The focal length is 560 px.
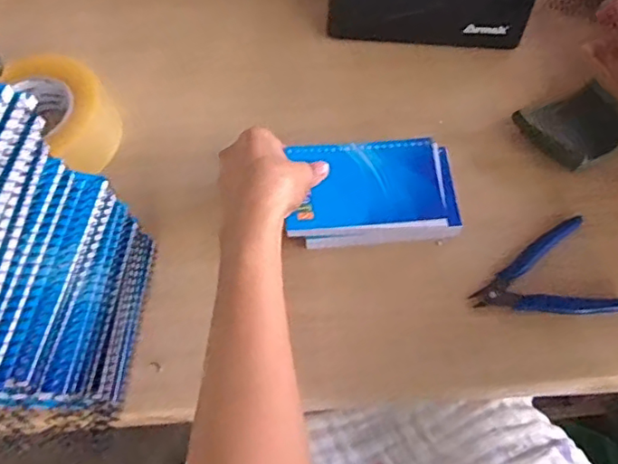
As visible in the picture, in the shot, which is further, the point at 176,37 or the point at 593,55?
the point at 176,37

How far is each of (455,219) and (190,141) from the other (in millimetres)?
272

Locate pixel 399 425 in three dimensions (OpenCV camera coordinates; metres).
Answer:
(0.102, 0.210, 0.639)

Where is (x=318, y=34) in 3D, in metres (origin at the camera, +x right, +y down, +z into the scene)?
(0.011, -0.218, 0.601)

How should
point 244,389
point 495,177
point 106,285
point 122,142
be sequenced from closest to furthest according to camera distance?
point 244,389 < point 106,285 < point 495,177 < point 122,142

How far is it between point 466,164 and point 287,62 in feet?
0.735

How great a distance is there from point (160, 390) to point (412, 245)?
0.769ft

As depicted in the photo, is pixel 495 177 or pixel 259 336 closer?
pixel 259 336

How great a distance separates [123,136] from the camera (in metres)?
0.564

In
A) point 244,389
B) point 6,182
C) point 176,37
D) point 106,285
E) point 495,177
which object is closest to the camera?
point 6,182

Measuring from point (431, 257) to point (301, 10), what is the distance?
32.0 centimetres

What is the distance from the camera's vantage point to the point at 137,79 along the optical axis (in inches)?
23.65

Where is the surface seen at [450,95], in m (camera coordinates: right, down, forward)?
(0.144, -0.141, 0.555)

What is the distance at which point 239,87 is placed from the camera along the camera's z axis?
59.2cm

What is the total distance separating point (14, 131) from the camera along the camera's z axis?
289 mm

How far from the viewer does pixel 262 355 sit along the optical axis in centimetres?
34.2

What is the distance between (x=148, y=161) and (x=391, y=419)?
1.266 feet

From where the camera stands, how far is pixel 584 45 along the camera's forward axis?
22.07 inches

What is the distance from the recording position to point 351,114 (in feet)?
1.858

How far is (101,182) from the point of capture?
37.6 cm

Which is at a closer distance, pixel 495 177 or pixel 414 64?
pixel 495 177

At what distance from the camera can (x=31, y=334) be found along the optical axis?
1.090 ft

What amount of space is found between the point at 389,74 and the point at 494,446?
15.34 inches
